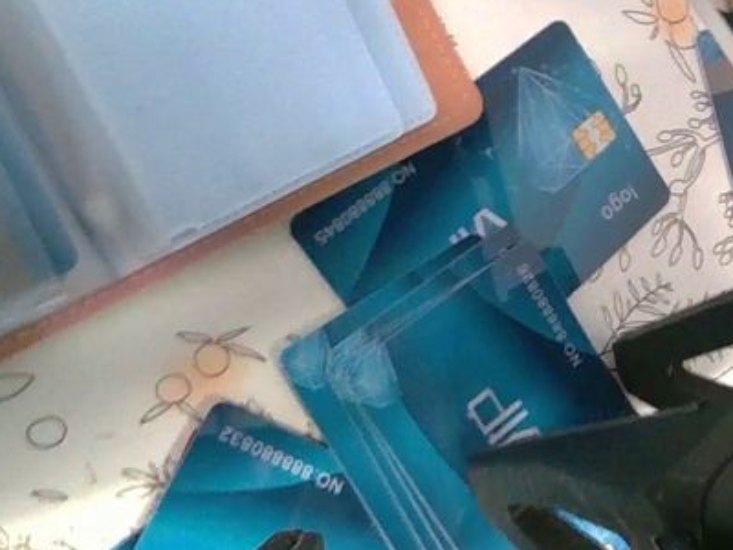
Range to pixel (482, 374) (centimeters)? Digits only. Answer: 17.8
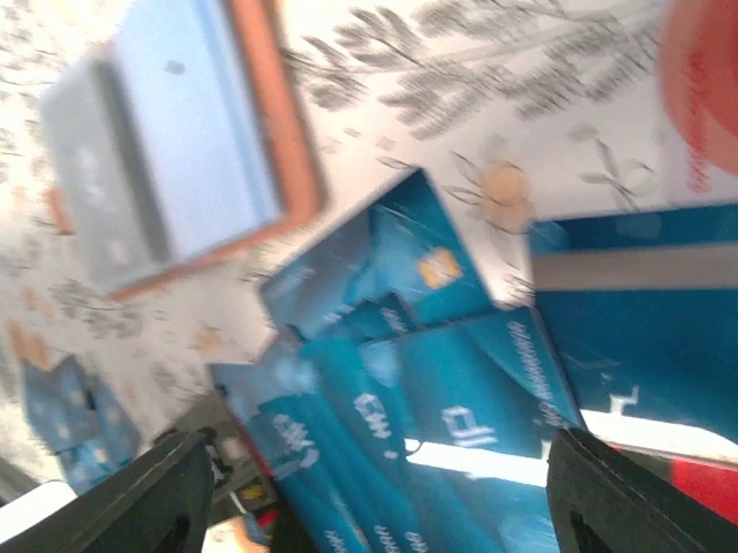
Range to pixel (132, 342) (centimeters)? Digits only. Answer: 25.6
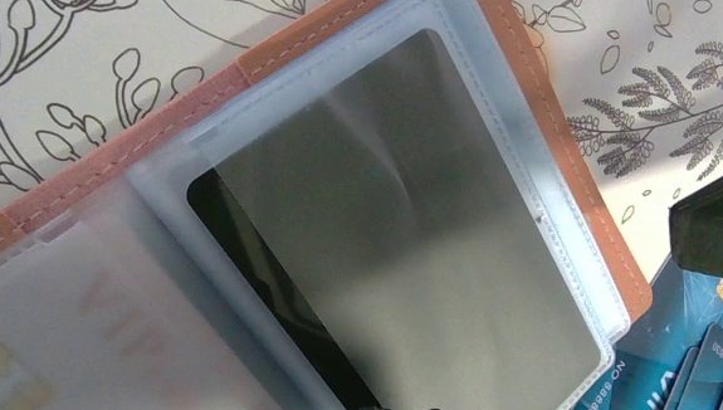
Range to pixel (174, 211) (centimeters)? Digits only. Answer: 9.2
